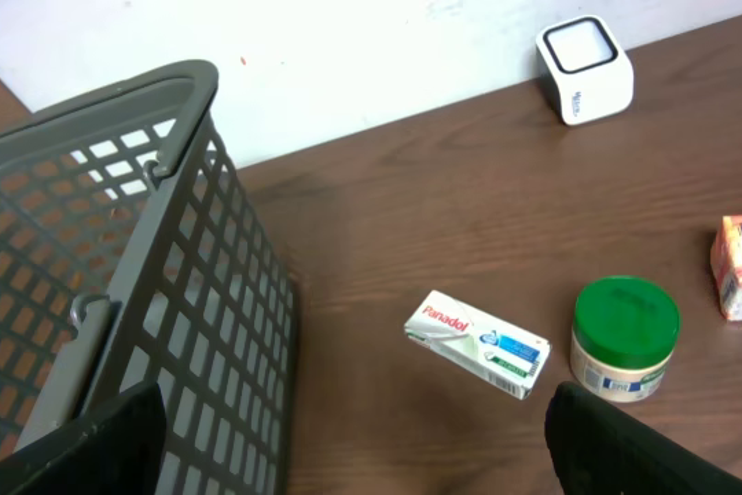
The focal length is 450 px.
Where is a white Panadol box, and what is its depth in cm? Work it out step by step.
Pixel: (482, 343)
Edges: (416, 311), (539, 372)
Size in pixels = √((539 - 416)² + (372 - 311)²) = 137 px
True size ≈ 12.1 cm
Depth = focal length × true size / size in pixels = 450 × 12.1 / 137 = 39.7 cm
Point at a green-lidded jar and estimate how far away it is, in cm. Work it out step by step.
Pixel: (625, 321)
Edges: (619, 401), (630, 276)
Size in pixels = √((630 - 619)² + (401 - 276)²) = 125 px
True size ≈ 9.4 cm
Depth = focal length × true size / size in pixels = 450 × 9.4 / 125 = 33.8 cm
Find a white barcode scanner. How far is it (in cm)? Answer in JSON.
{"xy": [587, 70], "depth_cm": 53.9}
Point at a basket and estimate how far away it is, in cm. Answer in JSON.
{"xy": [100, 266], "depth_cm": 48.1}
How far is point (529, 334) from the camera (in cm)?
38.0
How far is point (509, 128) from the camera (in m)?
0.613
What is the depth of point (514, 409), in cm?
37.4
